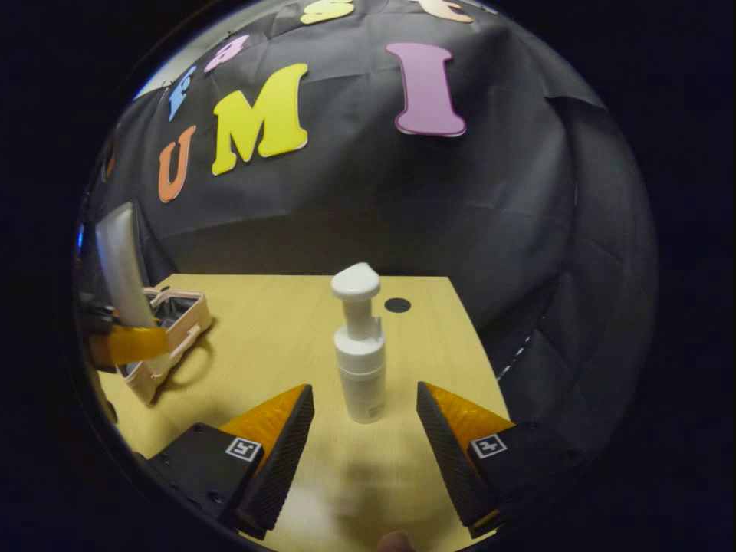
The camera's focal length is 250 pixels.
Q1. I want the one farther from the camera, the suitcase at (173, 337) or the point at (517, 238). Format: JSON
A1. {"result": "point at (517, 238)"}

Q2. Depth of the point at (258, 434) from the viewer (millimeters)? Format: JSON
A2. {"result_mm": 78}

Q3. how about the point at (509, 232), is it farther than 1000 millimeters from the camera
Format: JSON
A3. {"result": false}

